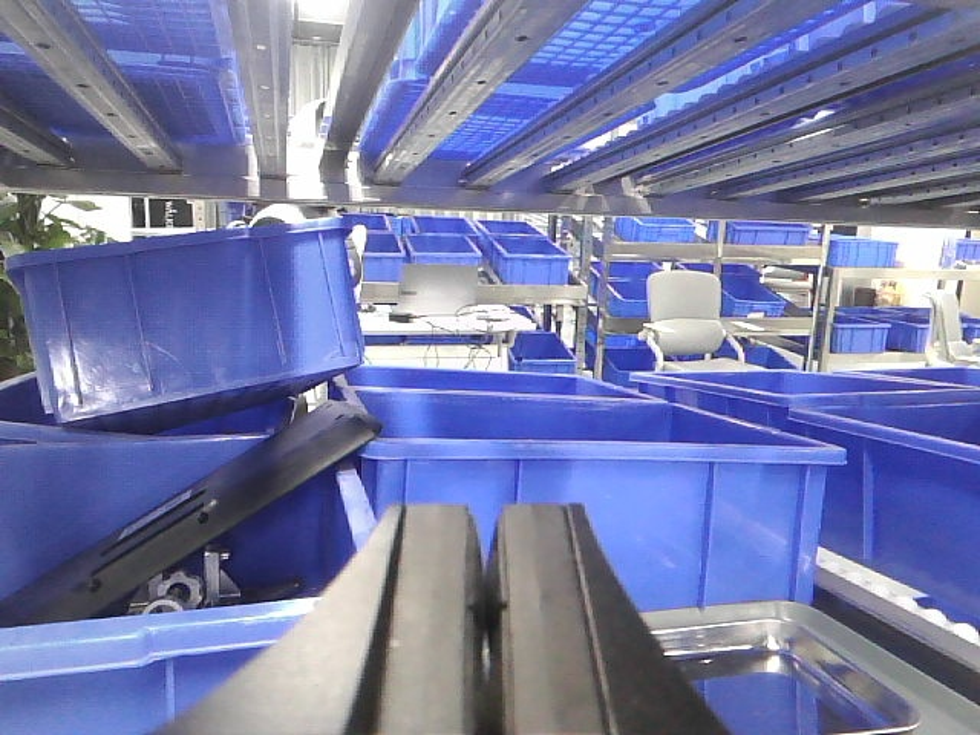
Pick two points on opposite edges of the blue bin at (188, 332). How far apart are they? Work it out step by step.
Actual span ≈ 19.9 cm
Edge pixels: (176, 236), (199, 417)
Apparent span = √((199 − 176)² + (417 − 236)²) = 182 px
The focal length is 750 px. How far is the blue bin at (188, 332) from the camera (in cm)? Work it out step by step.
Depth = focal length × actual span ÷ apparent span = 750 × 19.9 ÷ 182 = 82.0 cm
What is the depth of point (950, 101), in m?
0.748
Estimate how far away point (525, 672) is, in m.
0.079
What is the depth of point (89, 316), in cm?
76.4
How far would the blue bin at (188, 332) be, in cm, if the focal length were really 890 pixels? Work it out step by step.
Depth = focal length × actual span ÷ apparent span = 890 × 19.9 ÷ 182 = 97.3 cm
